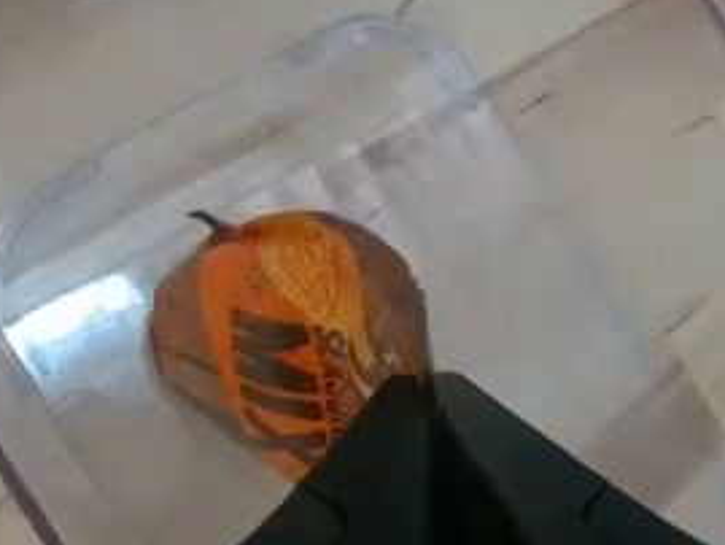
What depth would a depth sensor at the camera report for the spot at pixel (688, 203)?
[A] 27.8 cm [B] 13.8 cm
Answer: [A]
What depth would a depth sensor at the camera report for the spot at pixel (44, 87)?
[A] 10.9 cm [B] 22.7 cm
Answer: [B]
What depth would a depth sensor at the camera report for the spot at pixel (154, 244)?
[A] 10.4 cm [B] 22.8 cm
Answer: [B]
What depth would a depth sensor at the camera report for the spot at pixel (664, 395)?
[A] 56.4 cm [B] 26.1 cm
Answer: [B]
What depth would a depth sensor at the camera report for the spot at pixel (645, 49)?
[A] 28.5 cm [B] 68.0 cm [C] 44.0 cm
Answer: [A]
